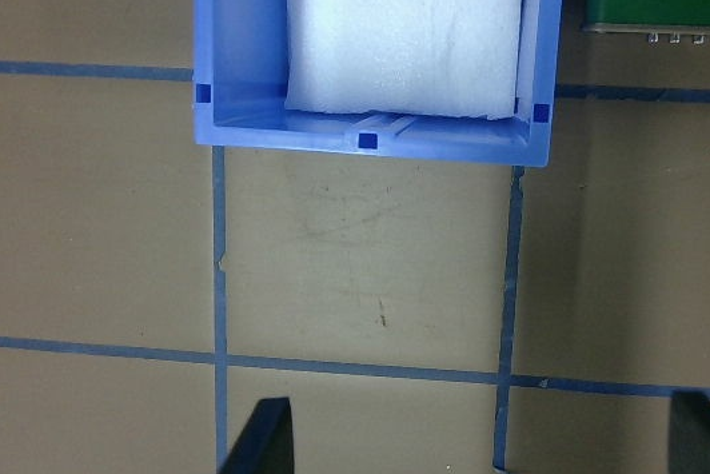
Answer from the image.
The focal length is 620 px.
<question>how to center the jaws on the blue plastic bin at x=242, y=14? left or right, up or down, how much
(Unit: cm) Format: JSON Use signs: + is right and up.</question>
<answer>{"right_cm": -12.7, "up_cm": 13.9}</answer>
<question>How far must the jaws travel forward to reach the level of the blue plastic bin, in cm? Format: JSON</question>
<answer>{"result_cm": 23.3}</answer>
